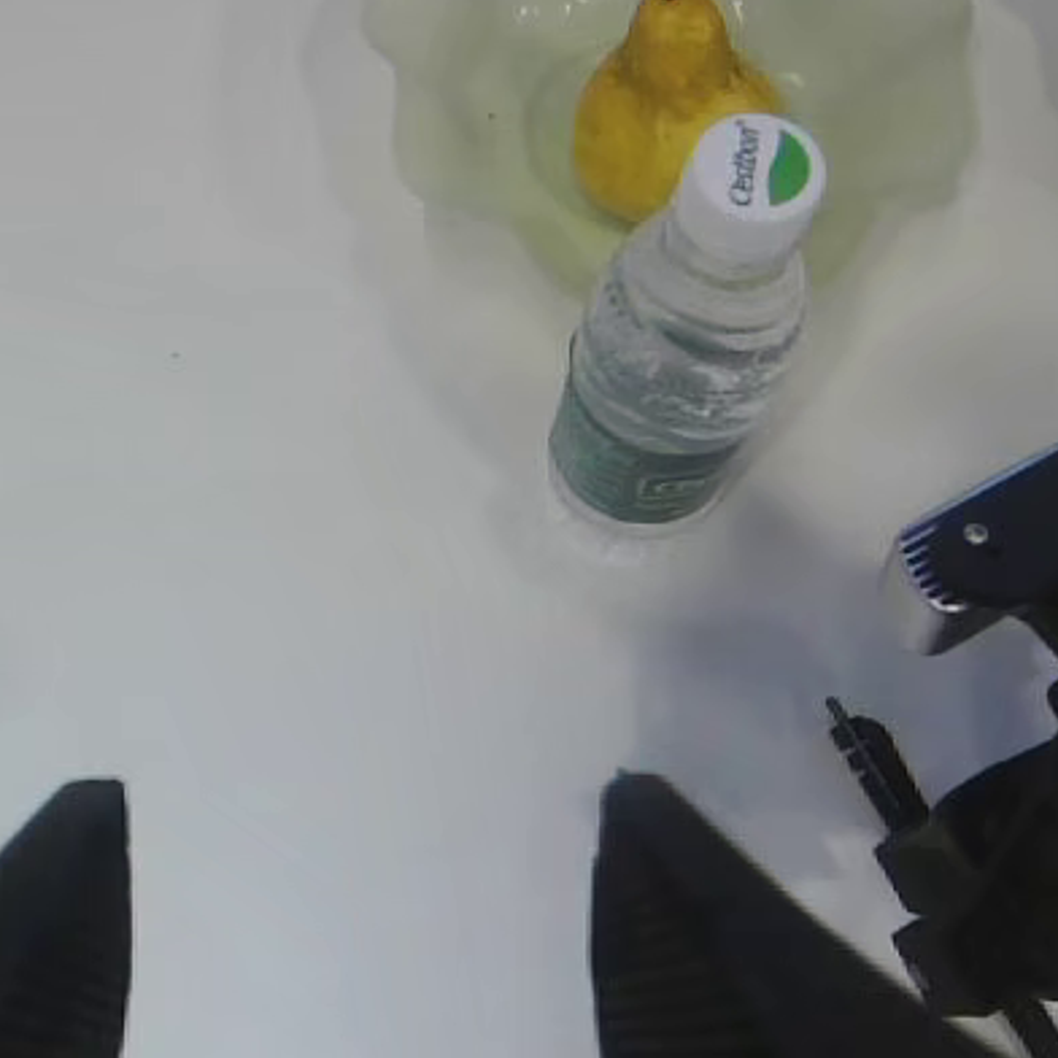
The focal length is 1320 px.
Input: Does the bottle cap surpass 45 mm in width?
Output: no
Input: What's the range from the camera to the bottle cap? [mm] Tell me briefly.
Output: Maybe 305 mm.
